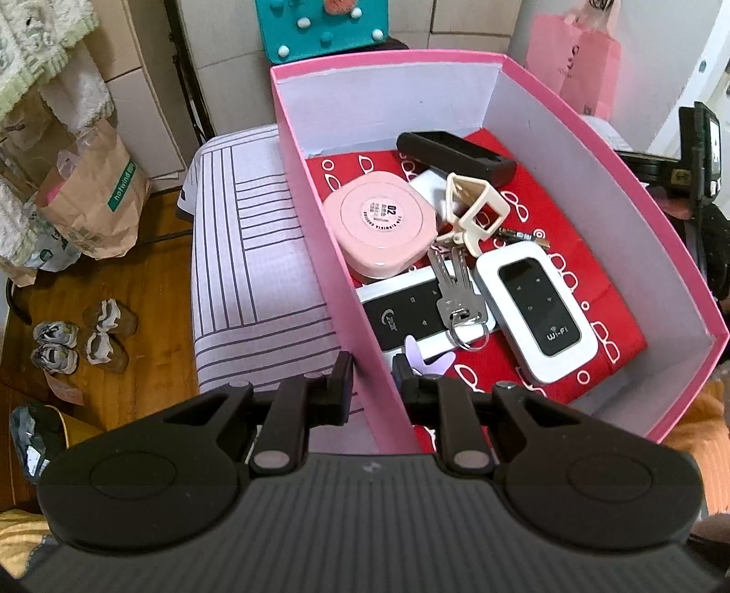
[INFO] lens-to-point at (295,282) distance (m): 0.24
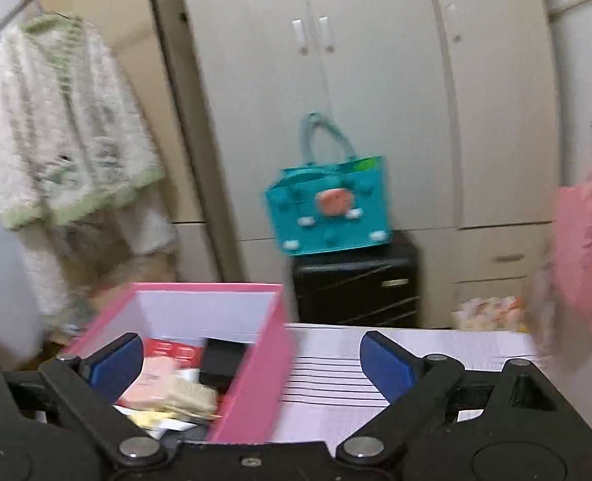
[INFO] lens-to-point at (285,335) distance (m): 0.43
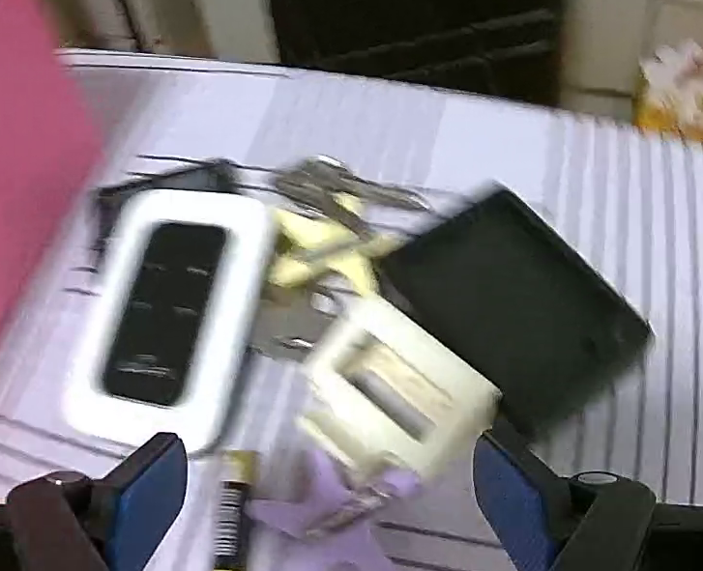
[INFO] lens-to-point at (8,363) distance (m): 0.26
